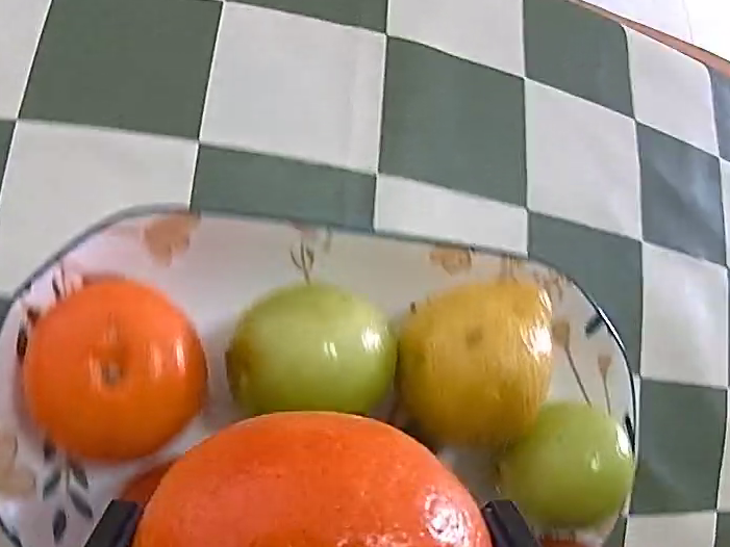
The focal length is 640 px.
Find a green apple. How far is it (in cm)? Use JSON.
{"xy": [310, 346], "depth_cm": 20.5}
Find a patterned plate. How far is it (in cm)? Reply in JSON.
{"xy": [211, 262], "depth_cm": 23.8}
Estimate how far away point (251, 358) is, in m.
0.208
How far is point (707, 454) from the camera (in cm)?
31.8
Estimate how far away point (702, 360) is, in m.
0.321
